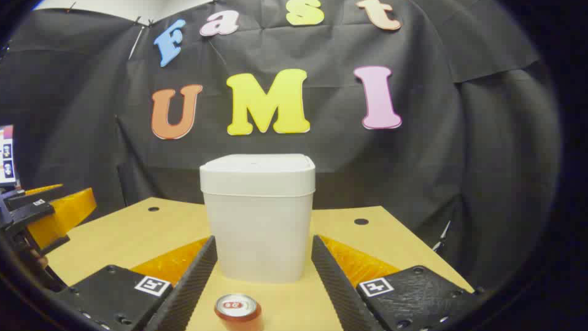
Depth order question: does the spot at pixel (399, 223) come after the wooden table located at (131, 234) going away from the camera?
yes
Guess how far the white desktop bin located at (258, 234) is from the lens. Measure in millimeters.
325 millimeters
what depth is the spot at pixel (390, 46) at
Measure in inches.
25.7 inches
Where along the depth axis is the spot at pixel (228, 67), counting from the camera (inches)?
30.2 inches
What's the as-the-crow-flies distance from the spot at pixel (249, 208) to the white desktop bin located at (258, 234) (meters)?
0.062 meters
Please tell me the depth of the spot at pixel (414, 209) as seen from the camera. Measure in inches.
30.3 inches
